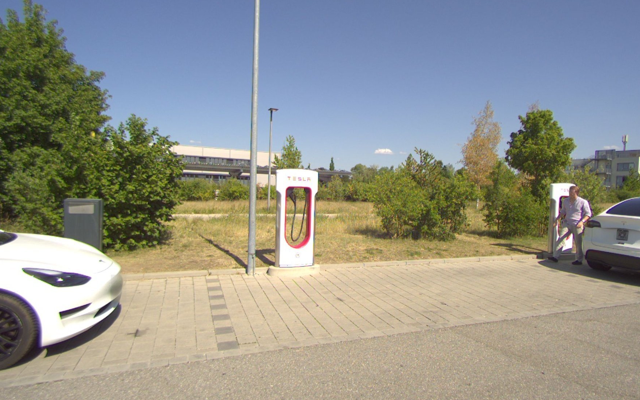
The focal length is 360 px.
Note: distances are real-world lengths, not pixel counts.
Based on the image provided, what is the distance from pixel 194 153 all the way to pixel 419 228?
204ft

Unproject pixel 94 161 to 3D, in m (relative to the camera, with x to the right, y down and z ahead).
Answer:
(-4.43, -0.72, 7.03)

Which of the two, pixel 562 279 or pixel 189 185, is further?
pixel 189 185

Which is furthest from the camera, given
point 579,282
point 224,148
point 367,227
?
point 224,148

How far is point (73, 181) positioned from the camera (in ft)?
23.9

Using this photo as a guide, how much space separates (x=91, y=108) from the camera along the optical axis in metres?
10.2

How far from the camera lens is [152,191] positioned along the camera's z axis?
24.7 ft

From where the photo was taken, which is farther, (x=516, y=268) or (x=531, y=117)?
(x=531, y=117)

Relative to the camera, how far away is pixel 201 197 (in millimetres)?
26381

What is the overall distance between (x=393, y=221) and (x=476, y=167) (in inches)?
852

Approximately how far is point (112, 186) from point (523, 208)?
1157cm

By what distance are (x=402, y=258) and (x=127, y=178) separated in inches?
238

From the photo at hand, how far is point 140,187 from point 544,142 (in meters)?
17.1

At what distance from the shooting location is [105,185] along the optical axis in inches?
281

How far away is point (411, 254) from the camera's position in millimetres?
8022

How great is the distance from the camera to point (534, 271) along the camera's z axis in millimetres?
7252

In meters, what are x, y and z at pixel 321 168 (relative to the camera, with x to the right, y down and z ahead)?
(0.17, -4.41, 52.38)

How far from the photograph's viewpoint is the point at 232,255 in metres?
7.11

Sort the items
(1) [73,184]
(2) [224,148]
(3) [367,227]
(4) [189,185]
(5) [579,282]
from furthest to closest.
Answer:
(2) [224,148] > (4) [189,185] > (3) [367,227] > (1) [73,184] > (5) [579,282]

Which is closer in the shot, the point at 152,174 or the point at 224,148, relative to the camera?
the point at 152,174

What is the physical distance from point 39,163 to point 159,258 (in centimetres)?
330

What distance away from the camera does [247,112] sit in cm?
621

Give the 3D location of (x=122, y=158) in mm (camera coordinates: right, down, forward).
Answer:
(-4032, -817, 7294)
